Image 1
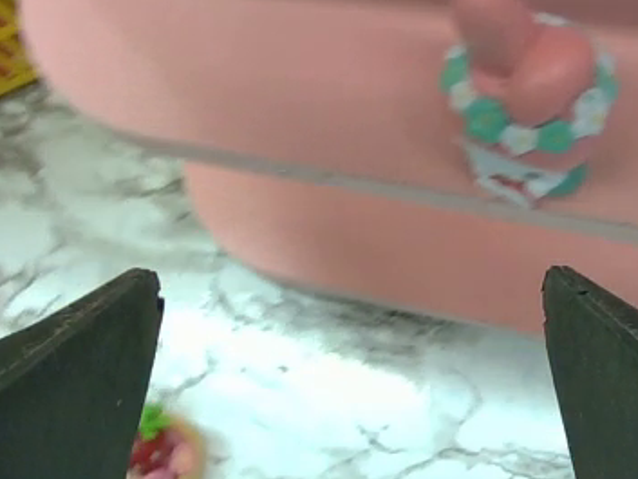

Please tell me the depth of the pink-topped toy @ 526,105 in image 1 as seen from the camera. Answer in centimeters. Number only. 15.8
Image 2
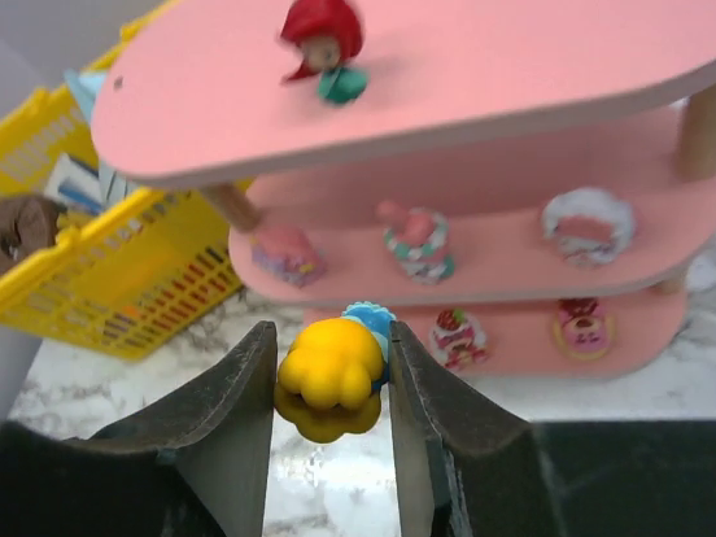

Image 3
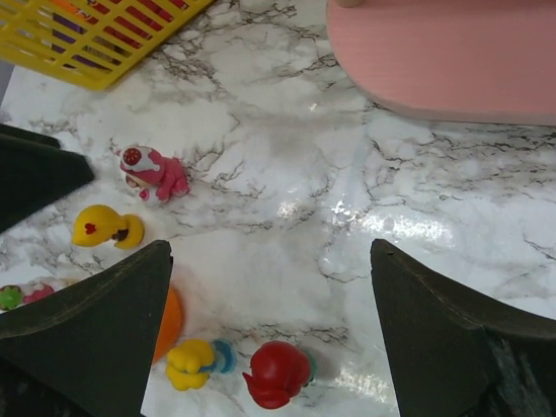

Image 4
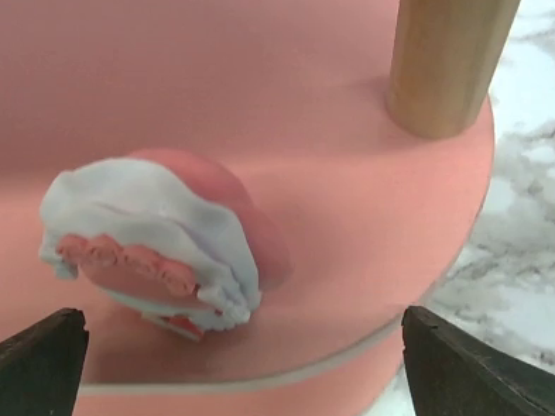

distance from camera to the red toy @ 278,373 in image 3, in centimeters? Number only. 22.6
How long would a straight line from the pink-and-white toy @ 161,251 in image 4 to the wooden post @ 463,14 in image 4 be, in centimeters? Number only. 9.4
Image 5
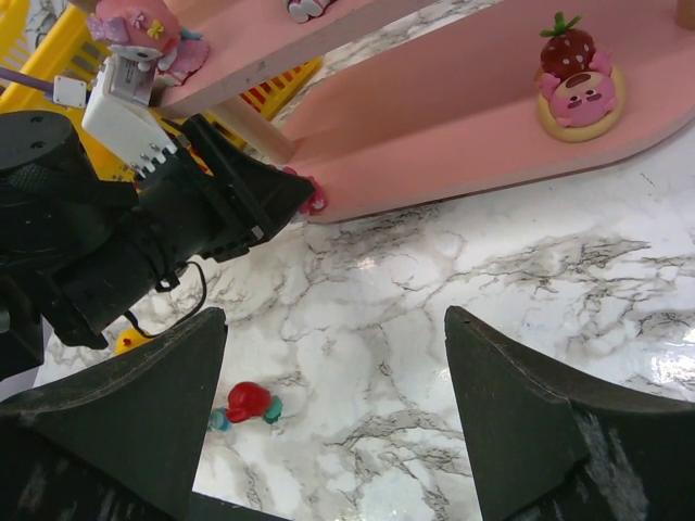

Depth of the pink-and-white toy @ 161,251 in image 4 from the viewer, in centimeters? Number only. 10.9
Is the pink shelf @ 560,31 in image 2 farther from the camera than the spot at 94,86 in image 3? No.
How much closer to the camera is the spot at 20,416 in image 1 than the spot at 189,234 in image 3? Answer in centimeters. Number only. 24.1
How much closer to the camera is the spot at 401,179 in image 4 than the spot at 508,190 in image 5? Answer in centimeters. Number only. 16.5
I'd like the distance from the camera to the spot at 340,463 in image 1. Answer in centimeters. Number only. 38.8
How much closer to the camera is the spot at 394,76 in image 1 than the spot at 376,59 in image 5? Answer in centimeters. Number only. 20.6
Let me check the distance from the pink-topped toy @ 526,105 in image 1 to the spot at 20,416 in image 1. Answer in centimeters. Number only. 11.9
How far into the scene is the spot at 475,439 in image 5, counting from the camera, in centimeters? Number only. 11.4
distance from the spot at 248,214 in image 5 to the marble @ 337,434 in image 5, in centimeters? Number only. 19.0
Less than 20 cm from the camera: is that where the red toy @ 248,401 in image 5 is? No.
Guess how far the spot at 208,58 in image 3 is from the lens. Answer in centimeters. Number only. 36.8
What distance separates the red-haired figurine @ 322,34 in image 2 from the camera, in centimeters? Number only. 21.9
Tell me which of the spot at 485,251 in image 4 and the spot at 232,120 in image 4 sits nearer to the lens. spot at 232,120 in image 4
